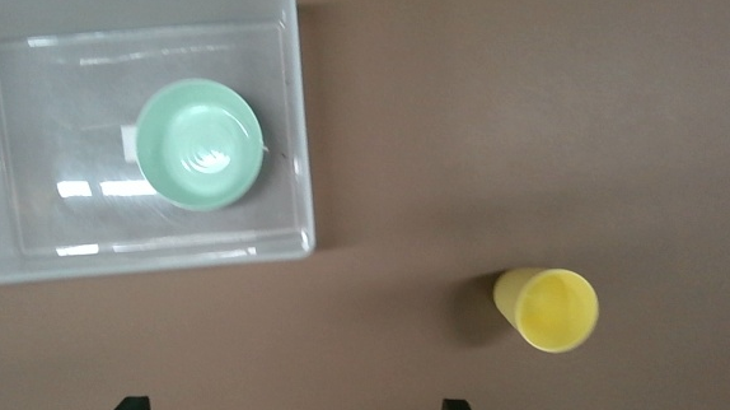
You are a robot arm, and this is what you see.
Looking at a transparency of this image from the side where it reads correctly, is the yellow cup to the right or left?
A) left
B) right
B
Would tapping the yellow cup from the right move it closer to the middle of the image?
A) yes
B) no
A
